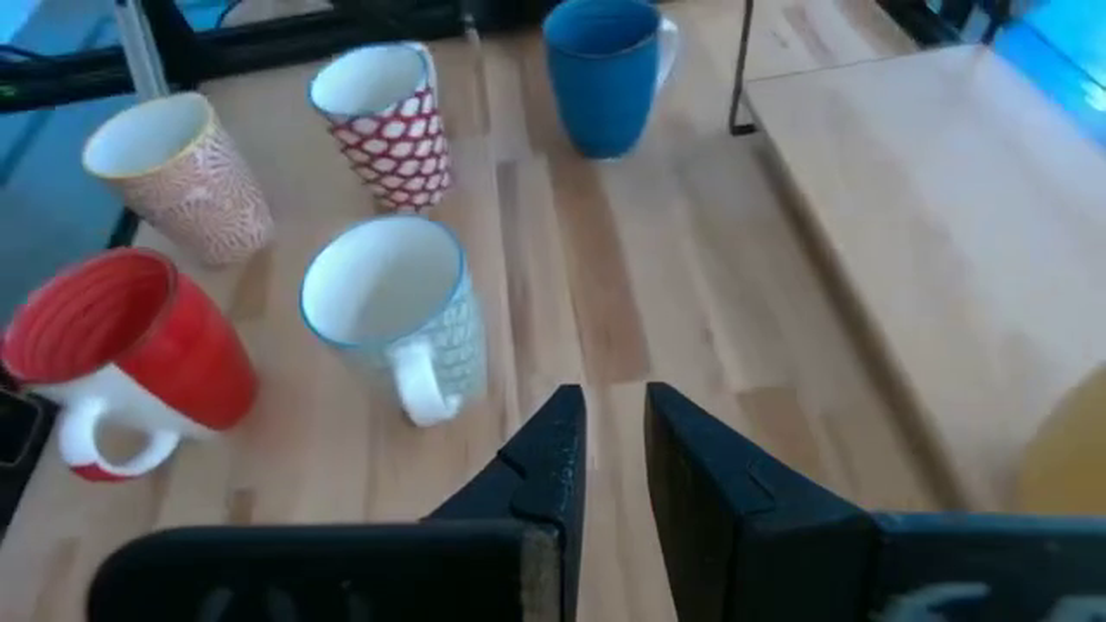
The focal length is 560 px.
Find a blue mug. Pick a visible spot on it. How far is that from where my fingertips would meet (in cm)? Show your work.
Where the fingertips would meet: at (617, 407), depth ~ 10.9 cm
Blue mug: at (603, 69), depth ~ 39.4 cm
Forward = object depth - fingertip depth = 39.4 - 10.9 = 28.5 cm
Right of the fingertips ~ 1.8 cm
Down from the fingertips ~ -18.8 cm
Straight-line distance = sqrt(forward**2 + right**2 + down**2) = sqrt(28.5**2 + 1.8**2 + (-18.8)**2) = 34.2 cm
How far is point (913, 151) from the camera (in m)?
0.38
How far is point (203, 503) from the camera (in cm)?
33.4
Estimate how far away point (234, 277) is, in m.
0.44
